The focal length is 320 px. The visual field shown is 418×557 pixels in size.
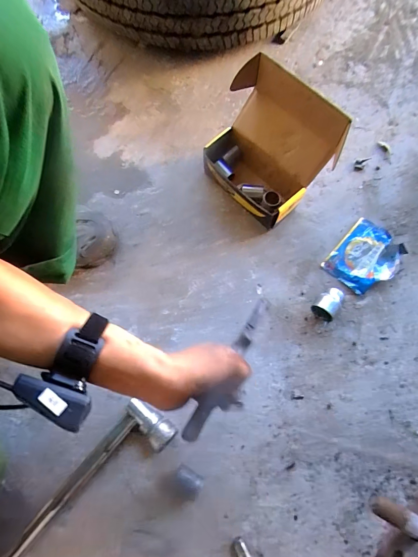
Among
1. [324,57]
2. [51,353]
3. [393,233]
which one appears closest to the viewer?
[51,353]

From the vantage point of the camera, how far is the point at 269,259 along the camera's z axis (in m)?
0.548

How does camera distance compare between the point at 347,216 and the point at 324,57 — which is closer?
the point at 347,216

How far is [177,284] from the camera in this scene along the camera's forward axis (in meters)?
0.543

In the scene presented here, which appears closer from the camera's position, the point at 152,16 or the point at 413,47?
the point at 152,16

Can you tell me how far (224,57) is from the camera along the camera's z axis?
0.647 metres

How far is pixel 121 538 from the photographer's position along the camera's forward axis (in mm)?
447

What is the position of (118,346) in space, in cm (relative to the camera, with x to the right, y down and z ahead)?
(-8.9, 6.7, 31.1)

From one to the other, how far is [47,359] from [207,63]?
25.63 inches

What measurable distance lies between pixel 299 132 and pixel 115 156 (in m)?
0.345

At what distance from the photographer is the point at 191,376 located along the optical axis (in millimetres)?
318

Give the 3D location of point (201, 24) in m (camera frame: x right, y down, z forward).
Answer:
(-0.013, -0.461, 0.574)

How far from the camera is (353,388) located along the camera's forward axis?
49.3 cm

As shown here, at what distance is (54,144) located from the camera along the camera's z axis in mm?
295

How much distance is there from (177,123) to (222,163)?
15.4 centimetres

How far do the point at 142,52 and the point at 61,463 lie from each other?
76.5 cm

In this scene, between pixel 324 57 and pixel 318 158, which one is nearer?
pixel 318 158

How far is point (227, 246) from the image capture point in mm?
560

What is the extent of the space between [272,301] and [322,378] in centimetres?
14.3

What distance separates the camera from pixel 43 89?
23.7cm

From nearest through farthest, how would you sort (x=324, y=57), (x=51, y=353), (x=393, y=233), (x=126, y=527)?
(x=51, y=353), (x=126, y=527), (x=393, y=233), (x=324, y=57)

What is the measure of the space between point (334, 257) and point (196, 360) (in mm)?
337

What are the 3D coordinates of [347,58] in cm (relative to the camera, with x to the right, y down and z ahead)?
(29.0, -46.0, 66.1)
